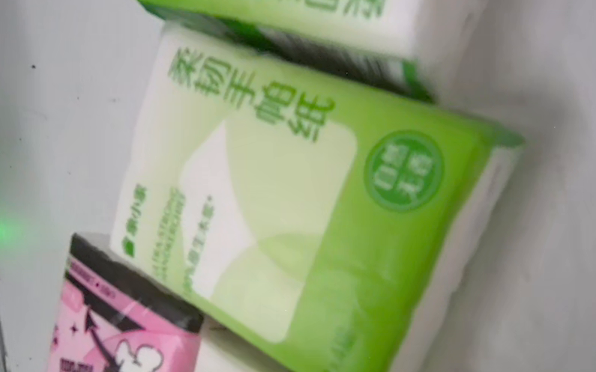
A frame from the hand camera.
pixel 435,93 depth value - 0.10 m
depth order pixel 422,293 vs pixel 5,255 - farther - pixel 5,255
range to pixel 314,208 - 0.09 m
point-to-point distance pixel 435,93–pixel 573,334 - 0.05 m
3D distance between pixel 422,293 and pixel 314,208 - 0.02 m
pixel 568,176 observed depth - 0.10 m
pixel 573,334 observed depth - 0.09 m
